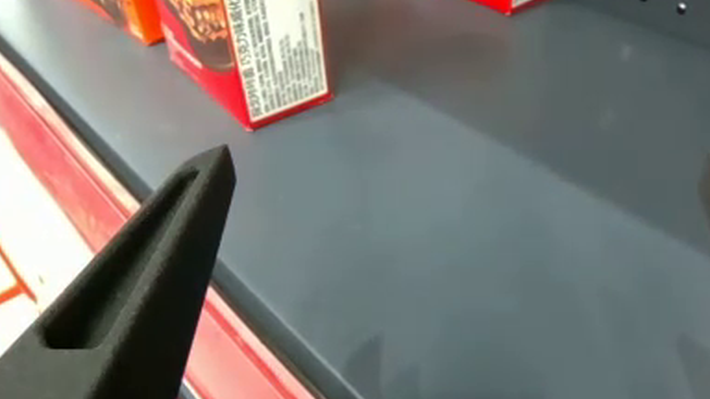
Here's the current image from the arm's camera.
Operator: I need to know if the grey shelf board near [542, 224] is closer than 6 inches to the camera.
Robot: Nope.
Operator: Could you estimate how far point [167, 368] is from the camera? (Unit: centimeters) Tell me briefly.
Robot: The distance from the camera to point [167, 368] is 9.5 centimeters.
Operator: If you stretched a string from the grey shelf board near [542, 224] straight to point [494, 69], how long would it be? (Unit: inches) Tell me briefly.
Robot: Measured in 3D, the distance from the grey shelf board near [542, 224] to point [494, 69] is 5.1 inches.
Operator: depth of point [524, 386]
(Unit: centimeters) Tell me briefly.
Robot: The distance from the camera to point [524, 386] is 20.4 centimeters.
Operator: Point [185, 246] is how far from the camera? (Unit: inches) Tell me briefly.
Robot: The distance from the camera to point [185, 246] is 4.0 inches.
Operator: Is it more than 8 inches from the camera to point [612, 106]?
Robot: Yep.
